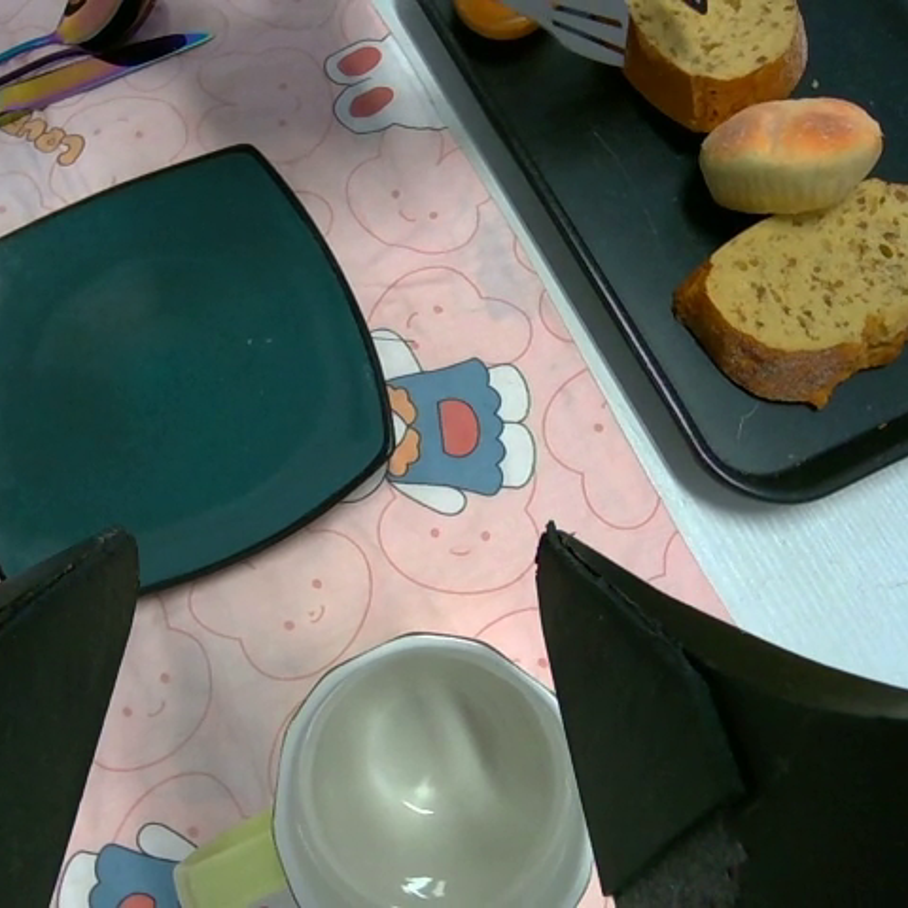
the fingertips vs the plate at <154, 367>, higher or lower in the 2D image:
lower
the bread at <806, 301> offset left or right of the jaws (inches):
right by 7.4
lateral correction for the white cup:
right
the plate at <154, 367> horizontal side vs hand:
left
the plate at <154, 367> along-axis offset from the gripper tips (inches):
6.3
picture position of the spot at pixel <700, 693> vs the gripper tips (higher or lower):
lower
